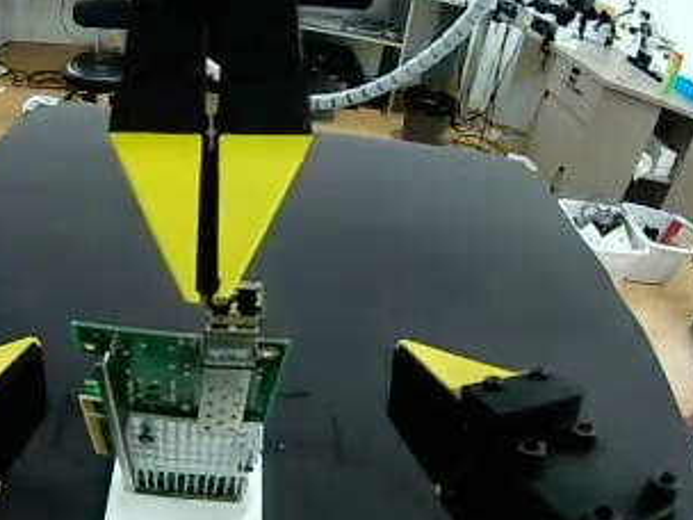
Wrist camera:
The extra depth of pixel <564, 33> over pixel <233, 44> is 6 ft.
Pixel <386, 46> sits 8 ft from the camera.
The Euclidean distance from pixel <386, 46> to pixel <564, 33> measures 4 ft.
The 3D distance between pixel <541, 106> and pixel <147, 423> comes to 7 ft.
